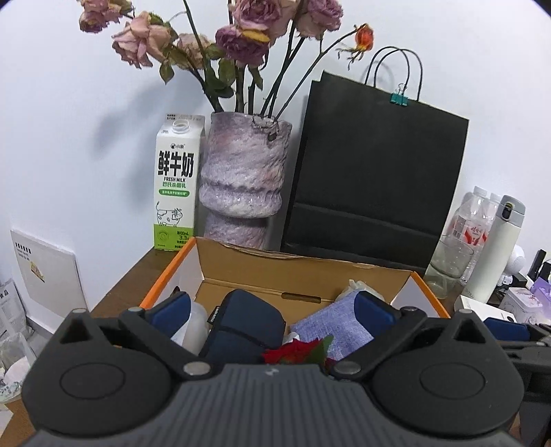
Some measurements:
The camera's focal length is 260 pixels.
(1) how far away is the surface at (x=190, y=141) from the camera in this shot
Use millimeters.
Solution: It's roughly 364 mm from the lens.
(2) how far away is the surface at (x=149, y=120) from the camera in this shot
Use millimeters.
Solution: It's roughly 448 mm from the lens.
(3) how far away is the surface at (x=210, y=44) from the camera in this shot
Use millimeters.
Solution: It's roughly 286 mm from the lens.
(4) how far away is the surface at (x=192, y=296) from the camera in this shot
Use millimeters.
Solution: It's roughly 315 mm from the lens.
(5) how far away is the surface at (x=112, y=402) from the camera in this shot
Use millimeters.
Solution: It's roughly 39 mm from the lens.
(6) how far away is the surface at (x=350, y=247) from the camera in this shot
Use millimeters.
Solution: It's roughly 393 mm from the lens.
